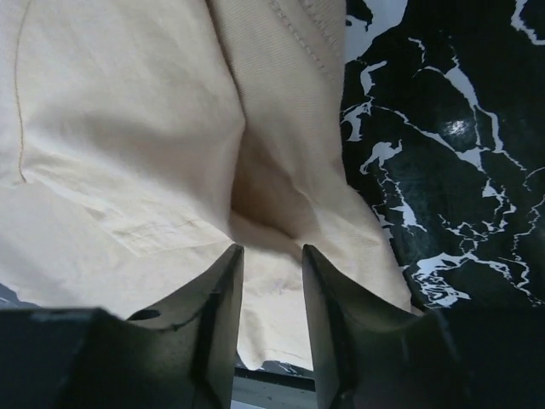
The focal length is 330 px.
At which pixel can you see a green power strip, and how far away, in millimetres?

No green power strip visible

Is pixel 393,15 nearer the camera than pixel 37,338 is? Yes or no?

No

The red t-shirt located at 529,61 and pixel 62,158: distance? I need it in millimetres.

Not in the image

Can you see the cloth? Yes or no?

Yes

